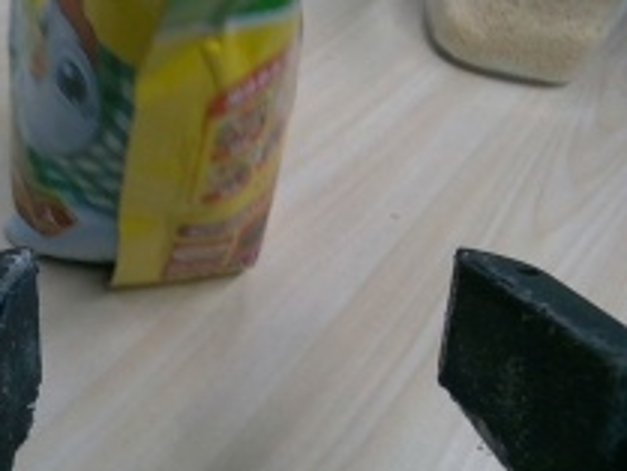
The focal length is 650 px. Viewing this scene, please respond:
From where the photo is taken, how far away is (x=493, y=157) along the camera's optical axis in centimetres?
27.9

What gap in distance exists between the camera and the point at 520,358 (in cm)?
9.1

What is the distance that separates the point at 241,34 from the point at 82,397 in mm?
104

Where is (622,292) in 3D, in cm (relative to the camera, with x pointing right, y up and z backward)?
(10.4, -2.0, -24.8)

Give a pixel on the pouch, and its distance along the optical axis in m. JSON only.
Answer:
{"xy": [151, 85], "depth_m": 0.124}

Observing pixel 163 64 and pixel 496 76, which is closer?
pixel 163 64

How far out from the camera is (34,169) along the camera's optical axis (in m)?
0.15

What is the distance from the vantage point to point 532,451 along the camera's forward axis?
0.290 feet

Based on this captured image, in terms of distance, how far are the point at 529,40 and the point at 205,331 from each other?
7.91 inches

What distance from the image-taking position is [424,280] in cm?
22.6

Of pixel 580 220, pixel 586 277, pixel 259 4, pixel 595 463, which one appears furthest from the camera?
pixel 580 220

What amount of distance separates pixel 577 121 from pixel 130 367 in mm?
229

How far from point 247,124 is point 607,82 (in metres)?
0.26

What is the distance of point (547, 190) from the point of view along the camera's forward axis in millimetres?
274

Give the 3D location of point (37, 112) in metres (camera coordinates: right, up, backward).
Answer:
(-0.062, 0.028, -0.139)

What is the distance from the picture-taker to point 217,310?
19.5cm

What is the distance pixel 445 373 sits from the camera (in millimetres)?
113

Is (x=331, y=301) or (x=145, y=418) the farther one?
(x=331, y=301)
